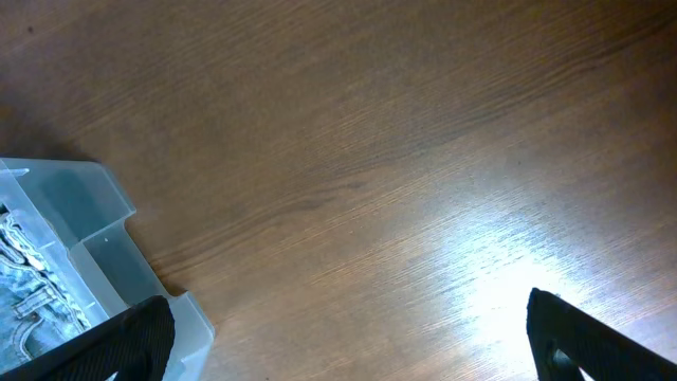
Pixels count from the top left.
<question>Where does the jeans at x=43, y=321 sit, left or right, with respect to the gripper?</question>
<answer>left</answer>
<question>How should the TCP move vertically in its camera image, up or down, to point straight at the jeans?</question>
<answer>down</answer>
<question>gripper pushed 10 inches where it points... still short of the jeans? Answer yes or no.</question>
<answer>no</answer>
